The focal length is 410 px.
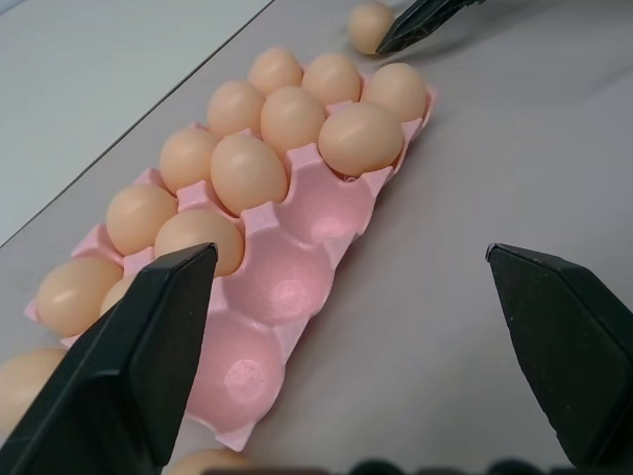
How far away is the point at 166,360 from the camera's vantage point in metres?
0.069

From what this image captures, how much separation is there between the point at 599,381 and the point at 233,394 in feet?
0.473

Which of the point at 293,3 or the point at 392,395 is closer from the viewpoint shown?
the point at 392,395

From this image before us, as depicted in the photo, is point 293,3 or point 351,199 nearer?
point 351,199

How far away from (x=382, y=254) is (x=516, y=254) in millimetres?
126

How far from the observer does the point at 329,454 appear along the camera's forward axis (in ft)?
0.537

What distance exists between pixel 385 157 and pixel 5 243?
0.253m

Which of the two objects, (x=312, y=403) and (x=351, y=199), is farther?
(x=351, y=199)

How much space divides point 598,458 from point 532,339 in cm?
2.4

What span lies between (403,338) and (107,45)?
424 millimetres

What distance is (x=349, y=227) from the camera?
0.703 feet

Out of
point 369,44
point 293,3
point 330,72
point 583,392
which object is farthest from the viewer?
point 293,3

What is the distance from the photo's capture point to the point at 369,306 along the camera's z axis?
200 mm

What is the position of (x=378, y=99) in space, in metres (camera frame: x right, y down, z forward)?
(0.036, -0.080, 0.239)

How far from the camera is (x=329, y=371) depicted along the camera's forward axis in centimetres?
18.5

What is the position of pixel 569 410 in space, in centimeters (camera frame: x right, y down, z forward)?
(4.6, 3.2, 7.4)

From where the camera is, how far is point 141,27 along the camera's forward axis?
43.1 centimetres

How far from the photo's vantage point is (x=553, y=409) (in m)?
0.079

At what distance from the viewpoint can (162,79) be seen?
35.9 cm

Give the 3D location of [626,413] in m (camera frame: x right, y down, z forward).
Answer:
(0.047, 0.027, 0.062)

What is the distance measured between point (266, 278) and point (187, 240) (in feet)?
0.136

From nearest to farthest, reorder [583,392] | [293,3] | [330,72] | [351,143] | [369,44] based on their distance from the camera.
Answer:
[583,392]
[351,143]
[330,72]
[369,44]
[293,3]

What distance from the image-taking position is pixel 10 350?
21.6 centimetres
